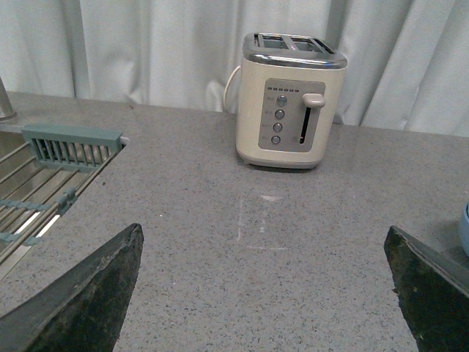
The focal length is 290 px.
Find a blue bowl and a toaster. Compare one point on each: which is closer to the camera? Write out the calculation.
Blue bowl: at (464, 218), depth ≈ 34.3 cm
Toaster: at (292, 73), depth ≈ 39.7 cm
Comparison: 34.3 < 39.7
Closer: blue bowl
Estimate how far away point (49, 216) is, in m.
0.41
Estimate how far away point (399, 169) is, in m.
0.53
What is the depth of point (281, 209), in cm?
41.2
